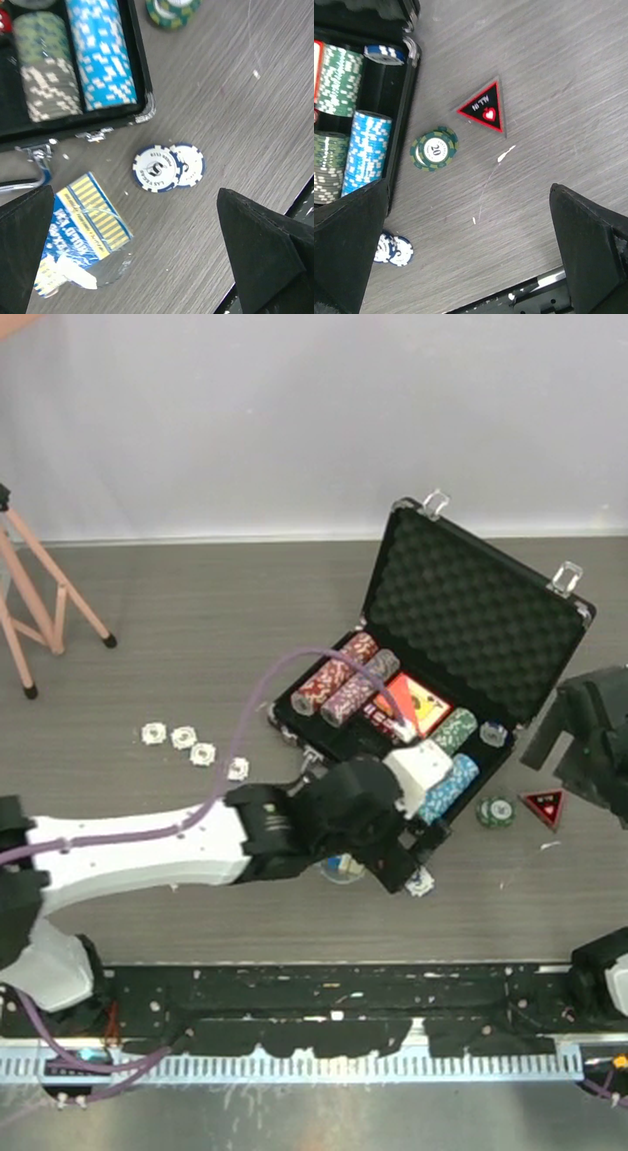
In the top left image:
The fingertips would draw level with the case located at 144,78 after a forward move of 10 cm.
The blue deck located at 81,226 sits 10 cm from the gripper's fingertips.
